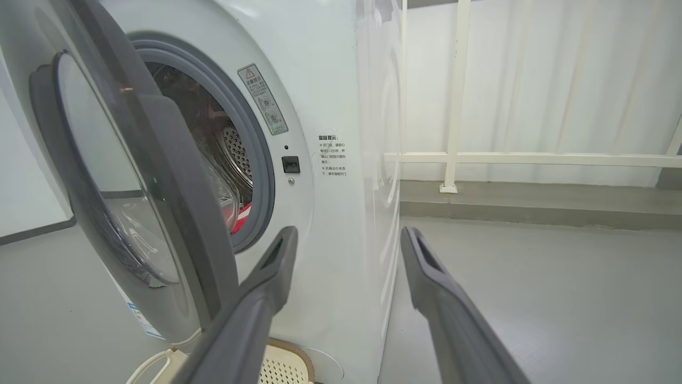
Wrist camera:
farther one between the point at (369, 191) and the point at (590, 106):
the point at (590, 106)
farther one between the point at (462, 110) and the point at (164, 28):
the point at (462, 110)
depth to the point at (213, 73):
12.0 in
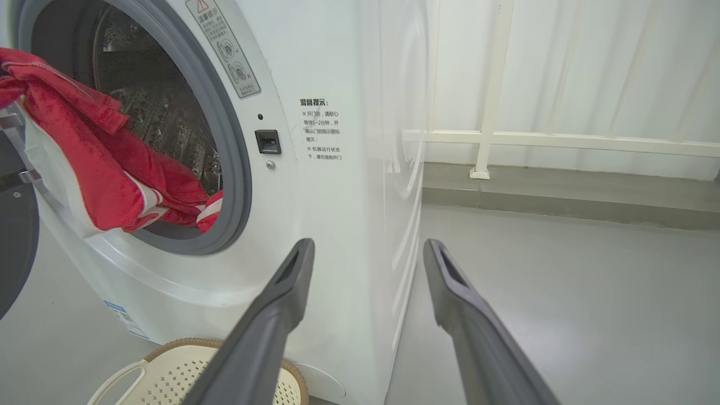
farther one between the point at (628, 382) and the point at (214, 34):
the point at (628, 382)
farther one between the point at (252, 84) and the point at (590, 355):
the point at (590, 355)
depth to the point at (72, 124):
9.3 in
